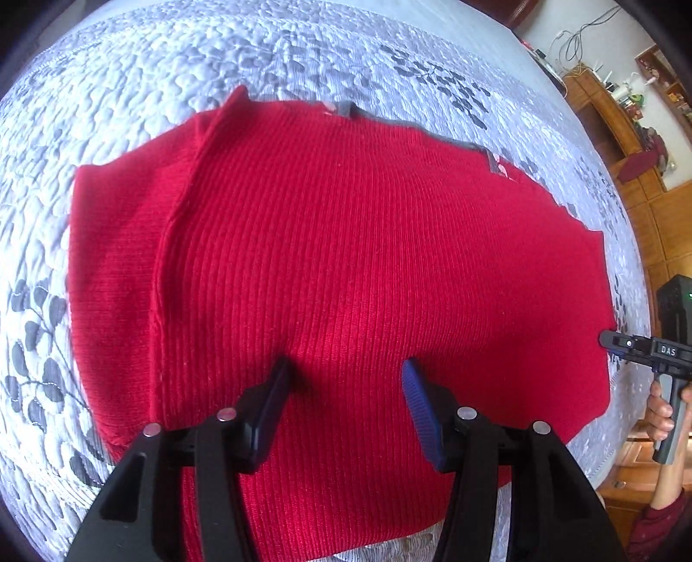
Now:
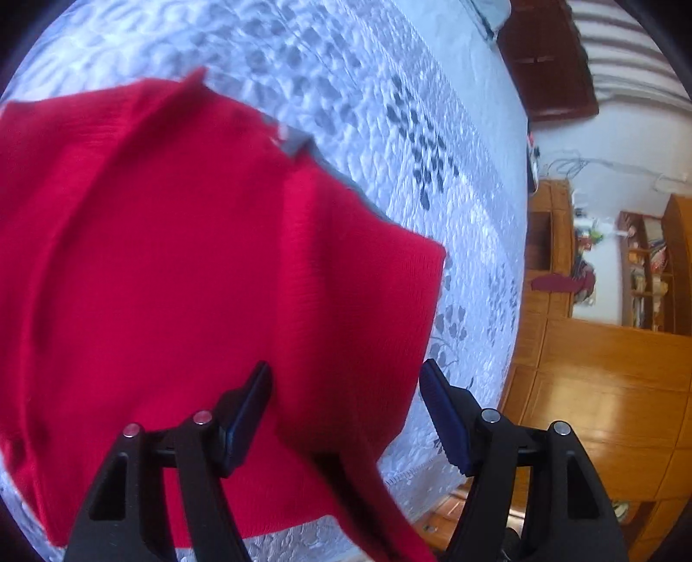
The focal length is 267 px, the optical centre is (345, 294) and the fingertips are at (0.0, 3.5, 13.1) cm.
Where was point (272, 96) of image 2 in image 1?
[303, 94]
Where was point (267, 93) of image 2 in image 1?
[297, 93]
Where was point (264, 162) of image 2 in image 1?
[327, 128]
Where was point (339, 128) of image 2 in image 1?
[371, 95]
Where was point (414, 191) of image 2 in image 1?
[464, 118]
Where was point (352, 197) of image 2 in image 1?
[416, 133]
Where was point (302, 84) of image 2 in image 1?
[318, 79]
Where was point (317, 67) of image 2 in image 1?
[320, 65]
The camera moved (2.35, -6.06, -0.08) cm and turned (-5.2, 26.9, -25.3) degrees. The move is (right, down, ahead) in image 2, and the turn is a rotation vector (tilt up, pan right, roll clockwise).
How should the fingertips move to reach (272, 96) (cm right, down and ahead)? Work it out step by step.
Match in image 1: (303, 94)
Lens distortion: too large to triangulate
Depth ~ 14.7 cm
Right of the camera ~ -5.2 cm
Down from the camera ~ -14.2 cm
Offset = (right, down, depth) - fingertips = (-5.2, -14.2, 14.7) - (0.0, 3.5, 13.1) = (-5.2, -17.7, 1.6) cm
Is that point where the fingertips would close? no
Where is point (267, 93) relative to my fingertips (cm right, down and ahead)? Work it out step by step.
Match in image 1: (297, 93)
Lens distortion: too large to triangulate
Depth ~ 14.3 cm
Right of the camera ~ -5.5 cm
Down from the camera ~ -14.3 cm
Offset = (right, down, depth) - fingertips = (-5.5, -14.3, 14.3) - (0.0, 3.5, 13.1) = (-5.5, -17.8, 1.2) cm
Is that point where the fingertips would close? no
